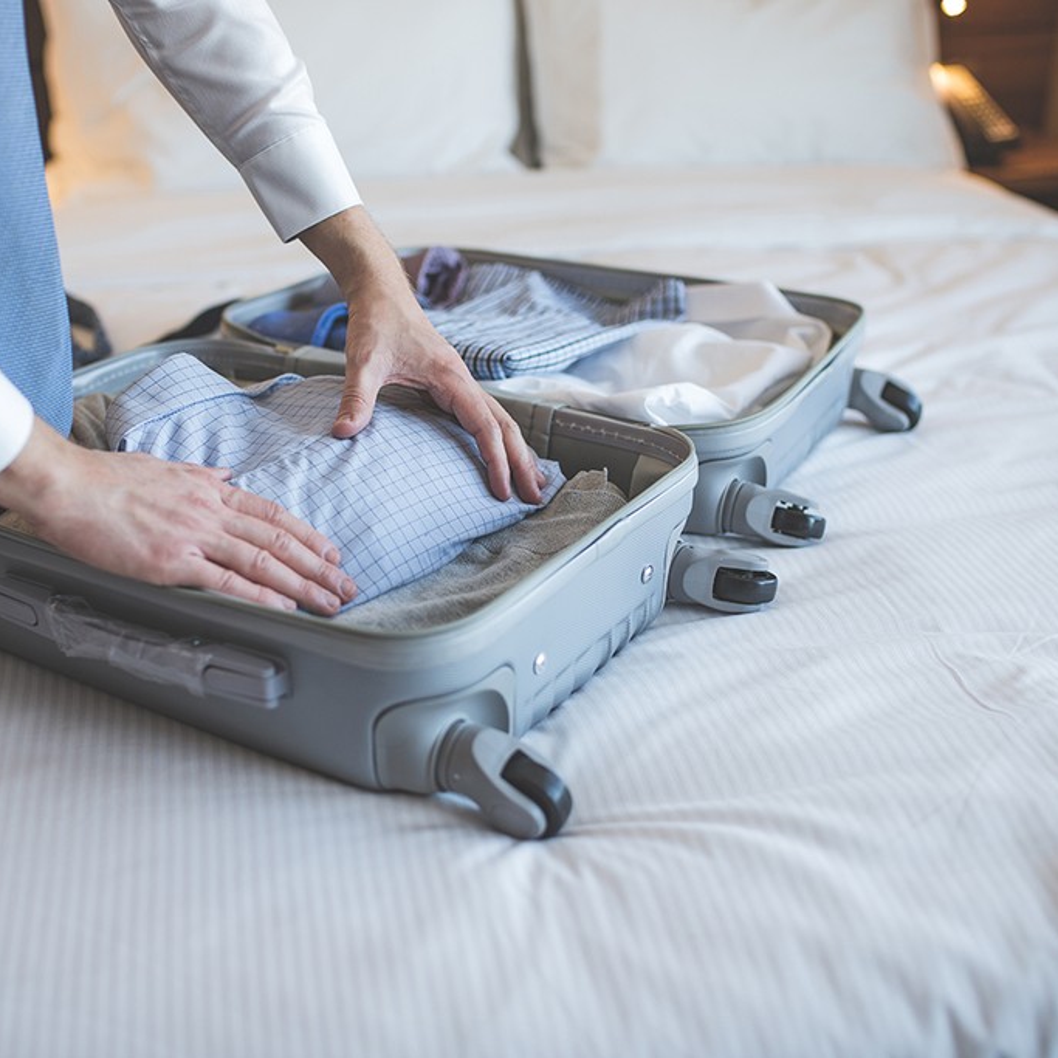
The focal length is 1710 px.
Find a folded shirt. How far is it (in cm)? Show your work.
Pixel: (319, 471)
Edge pixels: (123, 392), (513, 522)
Apparent size = sqrt((513 - 123)**2 + (522 - 392)**2) = 411 px
Physical size ~ 25.2 cm
Distance = focal length * physical size / apparent size = 1710 * 25.2 / 411 = 104.8 cm
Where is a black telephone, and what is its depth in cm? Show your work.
Pixel: (975, 115)
Edge pixels: (942, 64), (1003, 155)
Apparent size = sqrt((1003 - 942)**2 + (155 - 64)**2) = 110 px
Physical size ~ 15.8 cm
Distance = focal length * physical size / apparent size = 1710 * 15.8 / 110 = 245.6 cm
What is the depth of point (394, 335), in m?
1.124
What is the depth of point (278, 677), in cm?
89.4
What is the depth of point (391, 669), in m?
0.869
